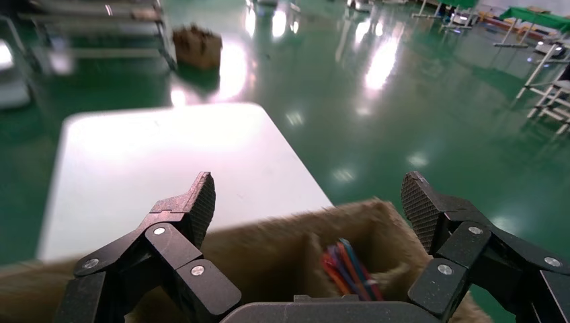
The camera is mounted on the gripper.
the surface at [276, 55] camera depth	344.4 centimeters
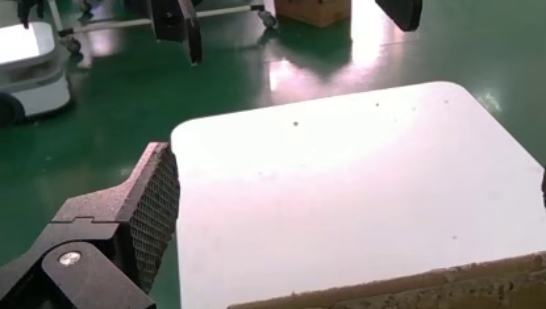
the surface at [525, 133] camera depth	217.9 centimeters
